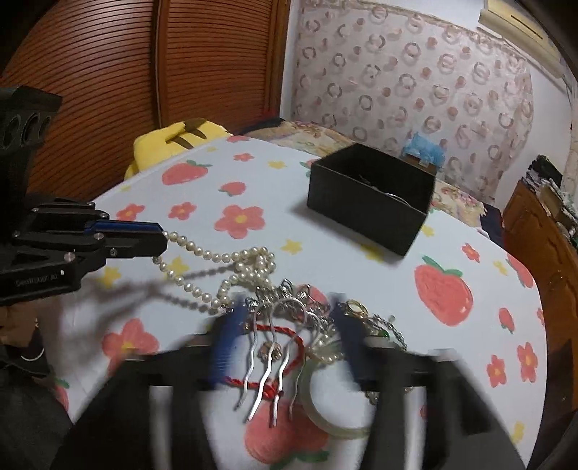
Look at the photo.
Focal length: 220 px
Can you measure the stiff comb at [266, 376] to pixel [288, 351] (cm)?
2.4

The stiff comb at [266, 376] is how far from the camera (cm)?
12.5

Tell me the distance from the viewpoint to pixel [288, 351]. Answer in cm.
13.9

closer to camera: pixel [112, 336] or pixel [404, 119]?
pixel [112, 336]

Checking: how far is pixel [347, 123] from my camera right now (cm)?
184.3

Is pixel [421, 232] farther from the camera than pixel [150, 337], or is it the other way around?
pixel [421, 232]

